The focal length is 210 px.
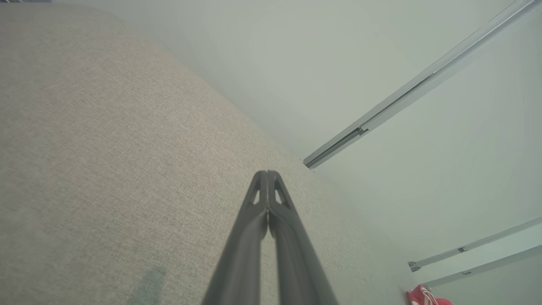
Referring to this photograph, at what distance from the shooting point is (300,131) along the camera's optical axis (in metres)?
0.766

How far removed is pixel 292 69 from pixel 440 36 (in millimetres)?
428

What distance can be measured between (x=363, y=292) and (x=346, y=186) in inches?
23.89

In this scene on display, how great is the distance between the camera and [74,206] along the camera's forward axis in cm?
14.8

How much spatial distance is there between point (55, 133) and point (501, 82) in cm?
105.0

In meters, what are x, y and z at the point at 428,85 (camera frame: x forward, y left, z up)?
(0.648, -0.500, 0.241)

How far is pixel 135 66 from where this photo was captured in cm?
29.0

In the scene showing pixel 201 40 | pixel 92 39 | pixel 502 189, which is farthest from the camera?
pixel 502 189

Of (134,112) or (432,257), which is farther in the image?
(432,257)

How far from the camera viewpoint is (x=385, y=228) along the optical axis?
1.069 metres

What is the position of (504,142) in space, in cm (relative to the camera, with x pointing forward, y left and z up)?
(74.5, -88.4, 6.6)

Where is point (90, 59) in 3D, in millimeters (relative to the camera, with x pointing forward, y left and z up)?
(239, 221, 122)

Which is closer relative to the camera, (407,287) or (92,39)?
(92,39)

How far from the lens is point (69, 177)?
15.6 cm

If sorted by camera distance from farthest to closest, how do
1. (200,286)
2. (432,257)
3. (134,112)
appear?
1. (432,257)
2. (134,112)
3. (200,286)

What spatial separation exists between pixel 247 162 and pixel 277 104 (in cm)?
42.2

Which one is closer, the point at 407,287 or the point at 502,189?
the point at 407,287

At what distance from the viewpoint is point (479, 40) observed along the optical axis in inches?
22.08

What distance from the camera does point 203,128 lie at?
0.308 meters

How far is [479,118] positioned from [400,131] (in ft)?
0.873

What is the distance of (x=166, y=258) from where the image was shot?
17.2 centimetres

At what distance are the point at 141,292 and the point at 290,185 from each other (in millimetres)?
269

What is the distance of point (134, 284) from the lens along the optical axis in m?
0.148
